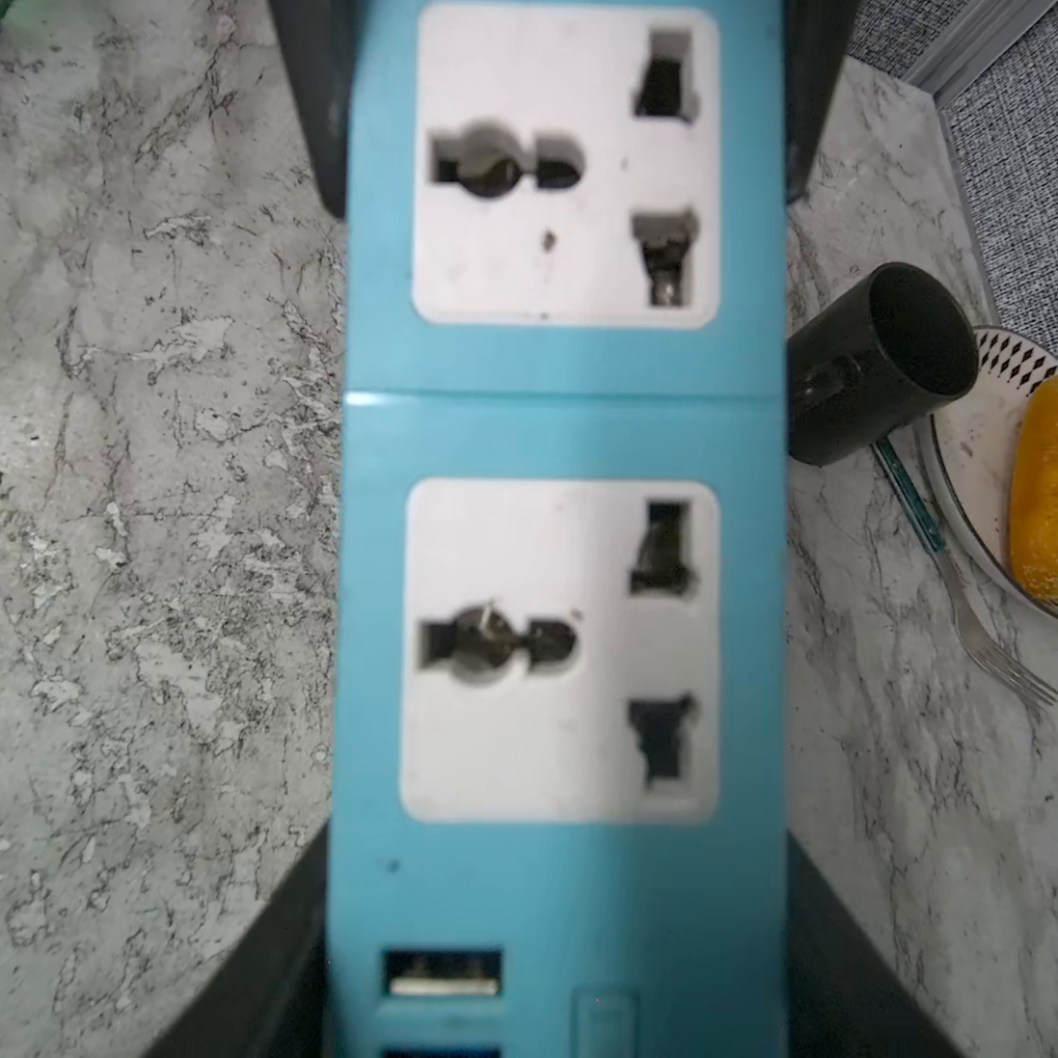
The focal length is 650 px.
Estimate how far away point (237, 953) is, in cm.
6.3
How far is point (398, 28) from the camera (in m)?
0.072
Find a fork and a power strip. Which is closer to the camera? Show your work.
Fork: pixel (989, 649), depth ≈ 44.1 cm
Power strip: pixel (556, 422), depth ≈ 6.9 cm
Compare the depths: 6.9 < 44.1
Closer: power strip
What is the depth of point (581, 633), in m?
0.067
